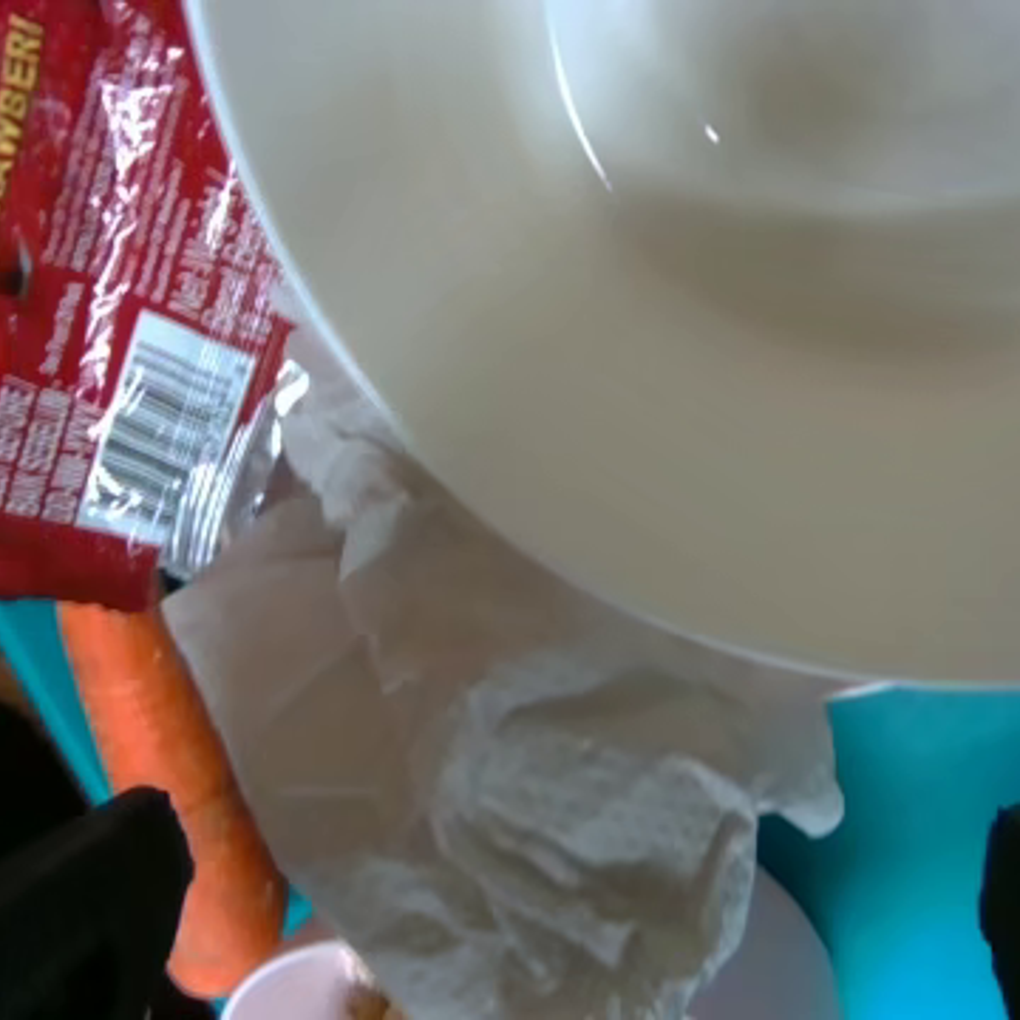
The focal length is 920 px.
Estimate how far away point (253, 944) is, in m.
0.188
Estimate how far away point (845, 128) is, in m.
0.106
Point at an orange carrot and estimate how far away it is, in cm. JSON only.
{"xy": [134, 681], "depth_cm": 16.6}
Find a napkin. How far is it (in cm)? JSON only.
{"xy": [517, 763], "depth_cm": 9.6}
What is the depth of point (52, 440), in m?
0.127
